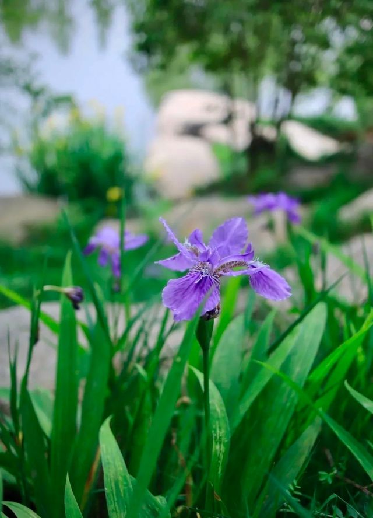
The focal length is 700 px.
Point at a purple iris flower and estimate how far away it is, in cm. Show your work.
Location: (215, 269)
Opposite edges: (168, 282), (266, 264)
Span in pixels = sqrt((266 - 168)^2 + (282 - 264)^2) = 100 px
Actual span: about 7.6 cm
Distance = focal length * actual span / span in pixels = 700 * 7.6 / 100 = 53.2 cm
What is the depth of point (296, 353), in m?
0.601
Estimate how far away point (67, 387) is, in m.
0.595
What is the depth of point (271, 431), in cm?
57.3
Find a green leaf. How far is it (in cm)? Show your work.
Location: (279, 404)
Opposite edges: (249, 506), (323, 303)
Span in pixels = sqrt((323 - 249)^2 + (506 - 303)^2) = 216 px
Actual span: about 18.0 cm
Distance = focal length * actual span / span in pixels = 700 * 18.0 / 216 = 58.3 cm
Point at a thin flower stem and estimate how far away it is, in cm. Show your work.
Location: (204, 346)
Opposite edges: (201, 318), (208, 505)
Span in pixels = sqrt((208 - 201)^2 + (505 - 318)^2) = 187 px
Actual span: about 14.0 cm
Distance = focal length * actual span / span in pixels = 700 * 14.0 / 187 = 52.4 cm
